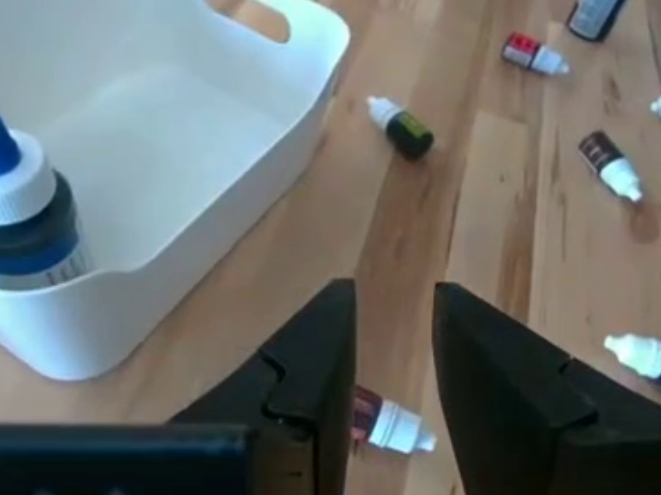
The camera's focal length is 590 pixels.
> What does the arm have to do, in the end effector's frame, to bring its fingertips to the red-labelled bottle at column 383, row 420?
right 0.2 cm, down 10.0 cm, forward 9.0 cm
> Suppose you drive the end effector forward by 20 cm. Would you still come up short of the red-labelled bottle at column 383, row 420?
no
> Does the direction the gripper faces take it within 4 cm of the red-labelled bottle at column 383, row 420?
no
